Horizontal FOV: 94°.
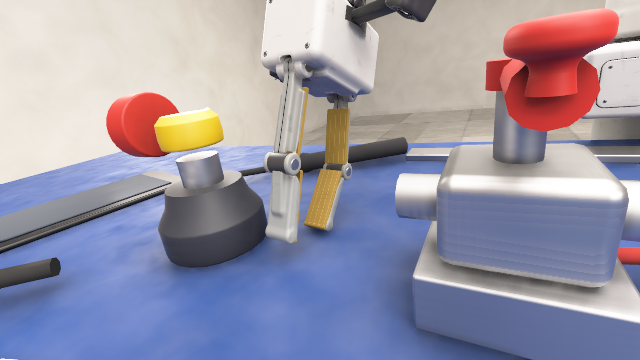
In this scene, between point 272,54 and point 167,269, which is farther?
point 167,269

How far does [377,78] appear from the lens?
566.0 centimetres

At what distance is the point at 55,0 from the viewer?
83.37 inches

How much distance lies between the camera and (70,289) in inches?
9.77

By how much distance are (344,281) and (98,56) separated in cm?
297.0

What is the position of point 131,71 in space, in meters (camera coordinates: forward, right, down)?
(2.585, -1.622, -0.934)

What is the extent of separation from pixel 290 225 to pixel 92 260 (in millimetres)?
210

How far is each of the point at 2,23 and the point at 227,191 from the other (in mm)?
2715

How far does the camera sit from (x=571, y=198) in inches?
4.66

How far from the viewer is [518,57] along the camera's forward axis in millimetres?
75

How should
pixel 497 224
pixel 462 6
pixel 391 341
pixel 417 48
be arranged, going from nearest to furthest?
pixel 497 224 < pixel 391 341 < pixel 462 6 < pixel 417 48

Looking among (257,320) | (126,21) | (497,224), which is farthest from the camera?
(126,21)

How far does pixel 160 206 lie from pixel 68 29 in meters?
2.658

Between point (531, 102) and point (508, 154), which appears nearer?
point (531, 102)

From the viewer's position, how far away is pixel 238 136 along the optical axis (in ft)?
12.222

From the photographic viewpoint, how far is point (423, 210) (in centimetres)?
17.2

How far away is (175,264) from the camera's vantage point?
0.862 ft

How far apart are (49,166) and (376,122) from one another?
4277 millimetres

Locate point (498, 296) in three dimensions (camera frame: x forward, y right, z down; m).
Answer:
(0.136, 0.081, 0.053)

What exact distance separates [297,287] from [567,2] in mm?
5755

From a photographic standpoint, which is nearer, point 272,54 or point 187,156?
point 272,54

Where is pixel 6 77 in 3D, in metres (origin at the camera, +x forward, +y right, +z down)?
(1.919, -2.003, -0.655)

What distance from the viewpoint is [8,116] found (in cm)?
193.5
